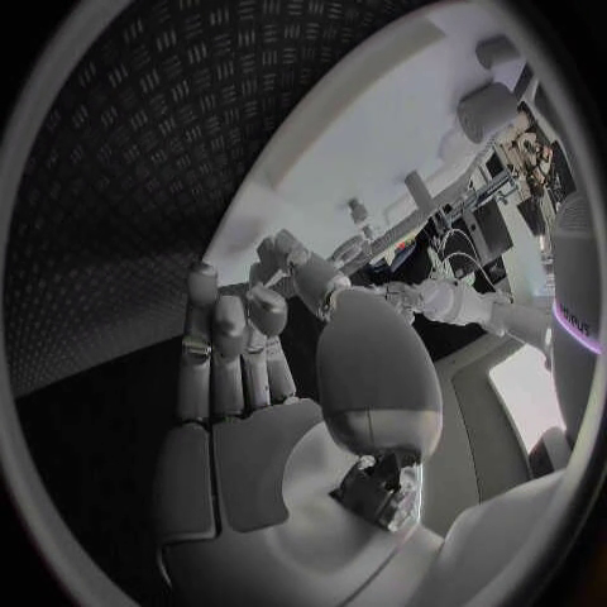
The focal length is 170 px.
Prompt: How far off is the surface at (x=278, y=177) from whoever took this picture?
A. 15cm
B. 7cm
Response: B

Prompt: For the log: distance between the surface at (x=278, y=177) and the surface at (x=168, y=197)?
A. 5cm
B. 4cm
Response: A

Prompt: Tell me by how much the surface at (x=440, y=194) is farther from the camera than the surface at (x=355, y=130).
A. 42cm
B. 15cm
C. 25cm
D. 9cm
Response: C

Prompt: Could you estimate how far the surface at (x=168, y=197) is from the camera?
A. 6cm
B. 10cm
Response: A

